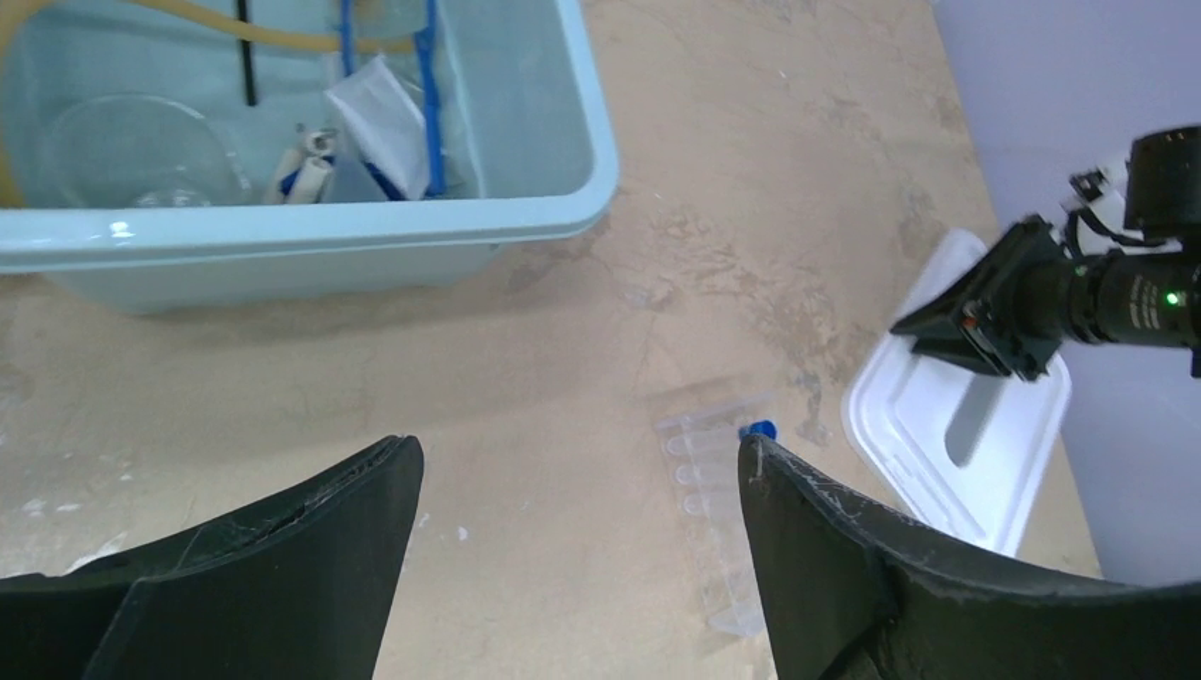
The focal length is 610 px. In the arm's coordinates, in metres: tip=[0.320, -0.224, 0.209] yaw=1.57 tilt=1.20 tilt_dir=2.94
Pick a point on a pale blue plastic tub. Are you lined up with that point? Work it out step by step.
Pale blue plastic tub: at (148, 261)
Where the gripper would land, going straight down: (415, 499)
Gap right in the image ≈ -0.104 m
Gap up in the image ≈ 0.049 m
Image right, in the arm's axes = (cos(yaw), sin(yaw)) = (cos(1.57), sin(1.57)) = (0.001, 1.000)
Image up, in the arm's axes = (-sin(yaw), cos(yaw)) = (-1.000, 0.001)
Move = gap right × image right + gap up × image up = -0.104 × (0.001, 1.000) + 0.049 × (-1.000, 0.001) = (-0.049, -0.104) m
Target = tip + move = (0.320, -0.224) + (-0.049, -0.104) = (0.271, -0.328) m
Length of the move = √((-0.049)² + (-0.104)²) = 0.115 m
Lined up (within 0.02 m)? 0.115 ≥ 0.02, so no
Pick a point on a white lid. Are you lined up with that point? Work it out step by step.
White lid: at (928, 411)
Where the gripper would land, going straight down: (415, 499)
Gap right in the image ≈ 0.403 m
Gap up in the image ≈ 0.085 m
Image right, in the arm's axes = (cos(yaw), sin(yaw)) = (cos(1.57), sin(1.57)) = (0.001, 1.000)
Image up, in the arm's axes = (-sin(yaw), cos(yaw)) = (-1.000, 0.001)
Move = gap right × image right + gap up × image up = 0.403 × (0.001, 1.000) + 0.085 × (-1.000, 0.001) = (-0.085, 0.403) m
Target = tip + move = (0.320, -0.224) + (-0.085, 0.403) = (0.235, 0.179) m
Length of the move = √((-0.085)² + 0.403²) = 0.412 m
Lined up (within 0.02 m)? 0.412 ≥ 0.02, so no
